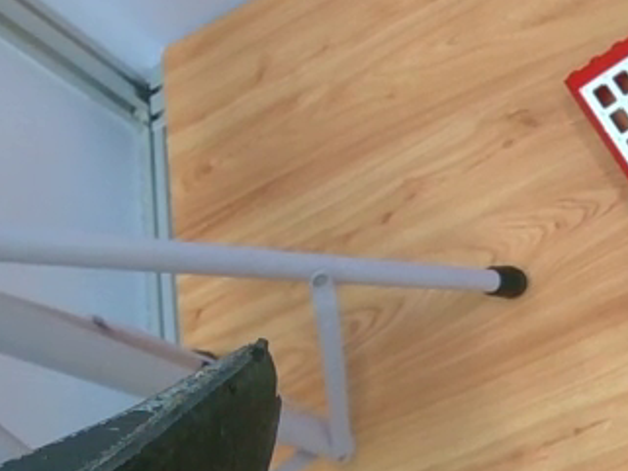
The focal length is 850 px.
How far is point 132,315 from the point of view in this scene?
27.19 inches

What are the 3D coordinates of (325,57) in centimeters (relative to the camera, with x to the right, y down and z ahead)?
(1.2, -13.8, 68.2)

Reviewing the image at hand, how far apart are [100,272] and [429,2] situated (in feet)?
1.06

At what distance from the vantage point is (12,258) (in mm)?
317

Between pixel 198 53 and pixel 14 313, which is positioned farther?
pixel 198 53

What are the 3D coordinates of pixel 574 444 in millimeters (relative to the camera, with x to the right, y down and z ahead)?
(141, 115, 443)

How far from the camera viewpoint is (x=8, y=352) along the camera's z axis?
0.35 metres

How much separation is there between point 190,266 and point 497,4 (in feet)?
1.16

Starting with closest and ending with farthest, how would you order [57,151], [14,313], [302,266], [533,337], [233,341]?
[14,313]
[302,266]
[533,337]
[233,341]
[57,151]

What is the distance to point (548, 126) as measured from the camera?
21.13 inches

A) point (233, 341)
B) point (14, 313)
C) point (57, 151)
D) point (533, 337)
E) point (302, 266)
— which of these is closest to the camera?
point (14, 313)

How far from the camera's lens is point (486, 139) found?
561mm

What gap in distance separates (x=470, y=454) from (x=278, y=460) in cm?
13.0

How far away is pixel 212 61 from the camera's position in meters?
0.76

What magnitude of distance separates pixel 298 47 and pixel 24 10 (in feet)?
0.71

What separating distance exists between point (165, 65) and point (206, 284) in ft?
0.77

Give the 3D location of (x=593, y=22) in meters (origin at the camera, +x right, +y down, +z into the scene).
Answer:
(0.186, -0.145, 0.549)

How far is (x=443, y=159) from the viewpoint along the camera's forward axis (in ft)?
1.89

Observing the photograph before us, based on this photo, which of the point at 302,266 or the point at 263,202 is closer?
the point at 302,266

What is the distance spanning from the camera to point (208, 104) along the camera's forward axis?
73.8cm

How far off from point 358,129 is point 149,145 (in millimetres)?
232

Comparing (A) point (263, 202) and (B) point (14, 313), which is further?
(A) point (263, 202)

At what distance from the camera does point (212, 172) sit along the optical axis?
70.0cm
